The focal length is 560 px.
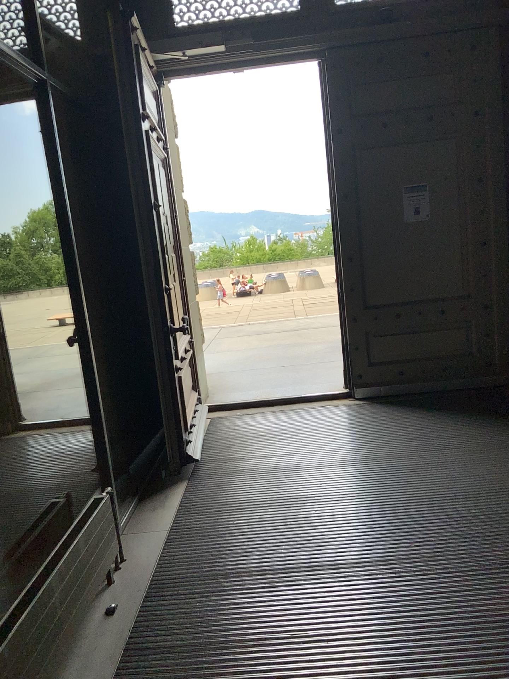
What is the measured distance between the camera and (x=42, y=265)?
3521mm

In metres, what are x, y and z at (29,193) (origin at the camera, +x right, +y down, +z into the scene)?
(-1.45, -0.92, 3.63)

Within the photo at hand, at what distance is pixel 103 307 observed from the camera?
13.1 feet

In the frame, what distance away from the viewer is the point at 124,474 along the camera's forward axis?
11.6 ft

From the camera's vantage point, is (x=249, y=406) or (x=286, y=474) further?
(x=249, y=406)

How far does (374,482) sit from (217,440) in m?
1.40

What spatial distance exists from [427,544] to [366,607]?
0.53m

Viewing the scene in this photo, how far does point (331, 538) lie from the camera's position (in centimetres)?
274

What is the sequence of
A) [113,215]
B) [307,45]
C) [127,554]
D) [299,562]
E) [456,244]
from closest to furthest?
[299,562]
[127,554]
[113,215]
[307,45]
[456,244]

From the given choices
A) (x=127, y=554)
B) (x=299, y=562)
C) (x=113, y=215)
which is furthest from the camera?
(x=113, y=215)

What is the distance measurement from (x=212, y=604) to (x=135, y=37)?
10.1 feet

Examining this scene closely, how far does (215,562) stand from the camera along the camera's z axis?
2641 millimetres

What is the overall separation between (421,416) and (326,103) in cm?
266

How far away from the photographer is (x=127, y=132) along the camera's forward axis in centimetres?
340

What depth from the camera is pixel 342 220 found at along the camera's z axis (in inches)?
187

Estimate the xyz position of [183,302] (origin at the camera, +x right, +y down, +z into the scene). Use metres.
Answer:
(-0.63, -0.30, 4.88)

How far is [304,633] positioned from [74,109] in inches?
144

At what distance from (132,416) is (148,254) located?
1473mm

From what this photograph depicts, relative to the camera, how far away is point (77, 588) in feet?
6.99

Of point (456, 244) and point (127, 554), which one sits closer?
point (127, 554)

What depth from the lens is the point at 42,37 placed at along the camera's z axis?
8.70 ft

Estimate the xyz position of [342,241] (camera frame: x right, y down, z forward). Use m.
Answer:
(0.73, -0.81, 4.78)

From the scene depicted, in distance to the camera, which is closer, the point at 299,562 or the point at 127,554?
the point at 299,562
